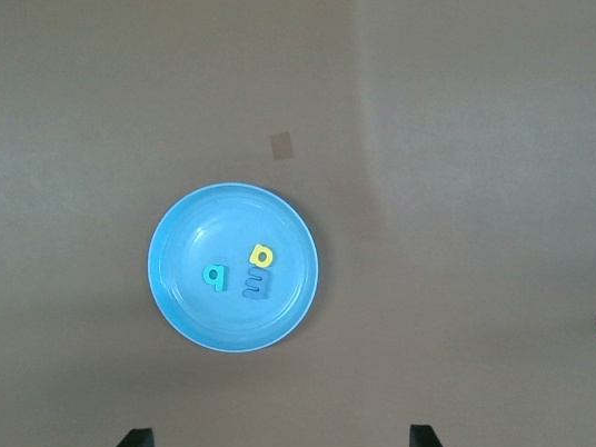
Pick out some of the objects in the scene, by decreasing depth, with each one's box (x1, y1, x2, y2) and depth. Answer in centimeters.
- teal letter: [202, 265, 225, 292], 51.9 cm
- blue plate: [148, 183, 318, 352], 51.9 cm
- yellow letter: [249, 244, 274, 268], 51.7 cm

